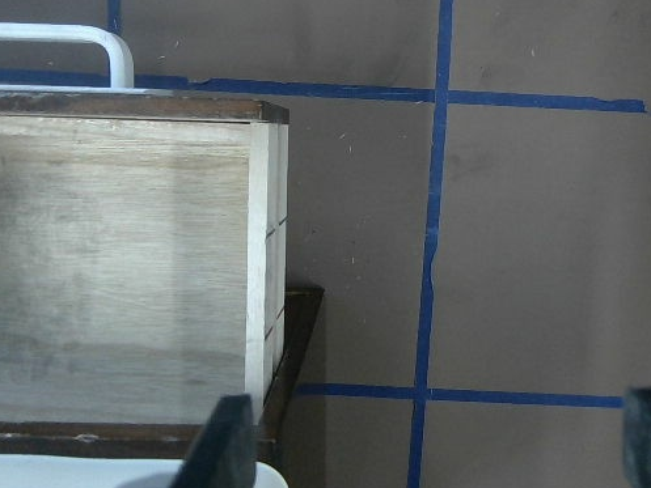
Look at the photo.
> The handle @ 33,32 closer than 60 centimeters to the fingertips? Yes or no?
yes
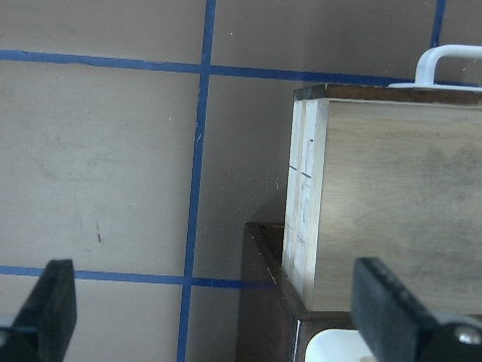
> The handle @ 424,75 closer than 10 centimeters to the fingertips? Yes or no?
no
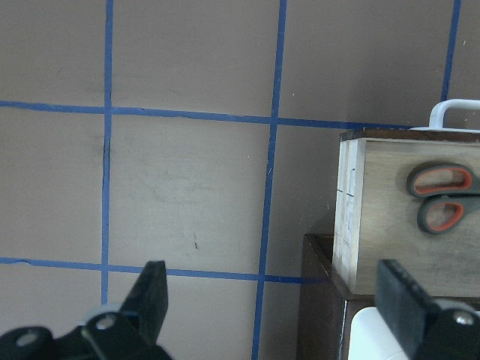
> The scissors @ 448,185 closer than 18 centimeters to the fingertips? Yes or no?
no
